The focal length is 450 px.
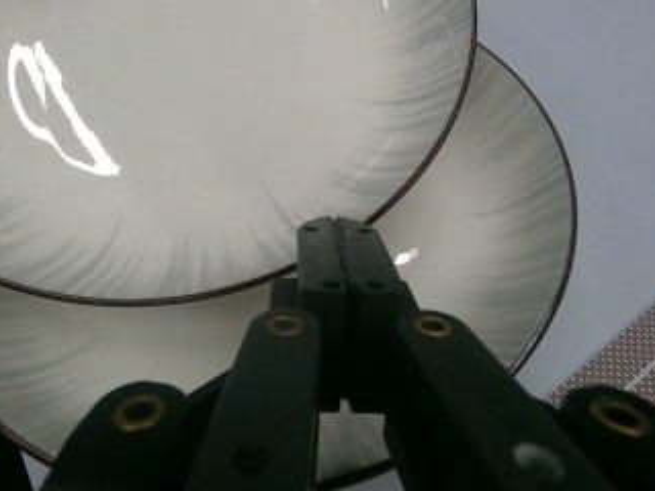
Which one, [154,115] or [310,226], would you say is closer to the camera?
[310,226]

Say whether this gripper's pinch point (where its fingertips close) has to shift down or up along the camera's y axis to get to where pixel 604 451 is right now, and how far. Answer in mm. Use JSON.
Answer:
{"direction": "down", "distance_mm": 18}

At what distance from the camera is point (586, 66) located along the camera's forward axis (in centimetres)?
22.3

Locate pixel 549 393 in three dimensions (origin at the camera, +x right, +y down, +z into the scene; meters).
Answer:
(0.066, 0.044, 0.136)

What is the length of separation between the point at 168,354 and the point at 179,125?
8.9cm

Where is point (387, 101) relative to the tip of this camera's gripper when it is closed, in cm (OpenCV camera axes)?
(2.0, -5.9, 5.1)

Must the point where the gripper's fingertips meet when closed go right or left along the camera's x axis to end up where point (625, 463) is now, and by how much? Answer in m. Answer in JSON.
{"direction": "right", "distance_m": 0.032}

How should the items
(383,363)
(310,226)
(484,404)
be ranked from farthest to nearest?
(310,226) → (383,363) → (484,404)

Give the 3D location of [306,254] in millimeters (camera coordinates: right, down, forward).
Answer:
(-5, 2, 91)

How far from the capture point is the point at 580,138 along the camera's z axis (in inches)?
7.72

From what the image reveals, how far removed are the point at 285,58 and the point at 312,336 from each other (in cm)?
13.5

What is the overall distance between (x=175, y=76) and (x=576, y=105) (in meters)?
0.175

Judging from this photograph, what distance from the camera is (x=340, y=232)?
0.103 m

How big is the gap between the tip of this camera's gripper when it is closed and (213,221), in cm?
5.9

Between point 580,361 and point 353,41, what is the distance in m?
0.136

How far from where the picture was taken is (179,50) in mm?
170

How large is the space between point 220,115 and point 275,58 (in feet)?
0.102

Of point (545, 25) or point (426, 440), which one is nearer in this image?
point (426, 440)

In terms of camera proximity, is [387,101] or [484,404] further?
[387,101]

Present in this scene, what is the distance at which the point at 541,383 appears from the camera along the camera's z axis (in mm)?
138

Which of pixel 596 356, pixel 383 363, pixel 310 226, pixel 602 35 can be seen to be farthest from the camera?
pixel 602 35

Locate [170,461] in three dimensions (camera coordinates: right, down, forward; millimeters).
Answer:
(-18, 25, 50)

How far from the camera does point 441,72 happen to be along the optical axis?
15.3 cm

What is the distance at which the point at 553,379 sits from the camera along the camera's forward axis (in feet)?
0.457

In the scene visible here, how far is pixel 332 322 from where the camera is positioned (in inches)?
3.13

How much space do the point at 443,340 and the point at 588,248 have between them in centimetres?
12.4

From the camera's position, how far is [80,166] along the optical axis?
0.526 ft
